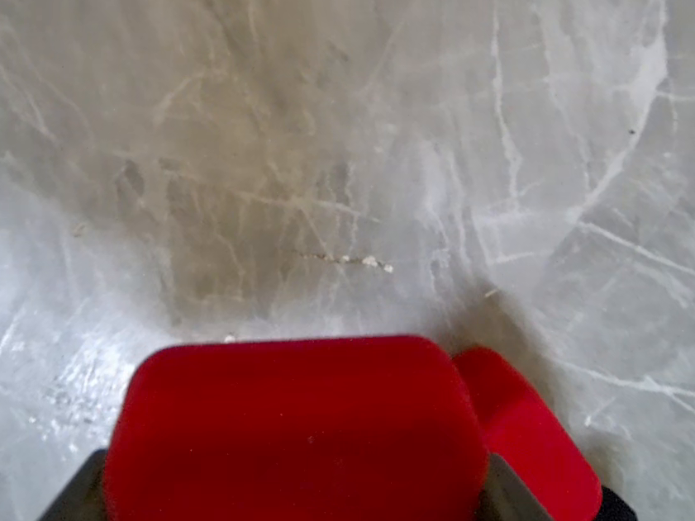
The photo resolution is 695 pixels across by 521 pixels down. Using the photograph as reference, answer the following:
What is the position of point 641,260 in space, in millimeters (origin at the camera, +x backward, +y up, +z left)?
(-181, 2, -88)

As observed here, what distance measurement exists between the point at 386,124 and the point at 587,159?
6.2 centimetres

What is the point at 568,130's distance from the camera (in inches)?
6.19

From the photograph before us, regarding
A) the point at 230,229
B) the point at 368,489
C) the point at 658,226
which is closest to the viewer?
the point at 368,489

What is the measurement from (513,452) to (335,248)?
2.64 inches

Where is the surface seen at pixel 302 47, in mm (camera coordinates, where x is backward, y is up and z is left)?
(-127, 48, 11)

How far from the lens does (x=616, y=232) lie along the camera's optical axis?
0.17 m

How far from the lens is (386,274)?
0.510 feet

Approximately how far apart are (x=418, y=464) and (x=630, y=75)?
123mm

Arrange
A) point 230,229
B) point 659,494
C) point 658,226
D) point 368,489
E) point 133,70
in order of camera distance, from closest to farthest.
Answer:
point 368,489 → point 133,70 → point 230,229 → point 658,226 → point 659,494

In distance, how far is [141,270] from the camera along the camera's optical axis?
0.439ft

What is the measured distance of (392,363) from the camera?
0.10m

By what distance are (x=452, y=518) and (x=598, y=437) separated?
0.13 m

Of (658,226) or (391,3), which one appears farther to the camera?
(658,226)

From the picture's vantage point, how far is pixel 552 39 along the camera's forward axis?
146 mm

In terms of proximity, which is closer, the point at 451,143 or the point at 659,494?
the point at 451,143

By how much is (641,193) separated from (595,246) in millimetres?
20

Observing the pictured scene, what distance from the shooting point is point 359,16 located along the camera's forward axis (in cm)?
12.8

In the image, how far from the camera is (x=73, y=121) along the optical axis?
4.58 inches

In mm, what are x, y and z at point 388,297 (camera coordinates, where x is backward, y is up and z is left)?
(-158, -8, -10)

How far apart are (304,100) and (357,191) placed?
0.03m

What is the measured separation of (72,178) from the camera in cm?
12.1

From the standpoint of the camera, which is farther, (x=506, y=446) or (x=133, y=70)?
(x=506, y=446)
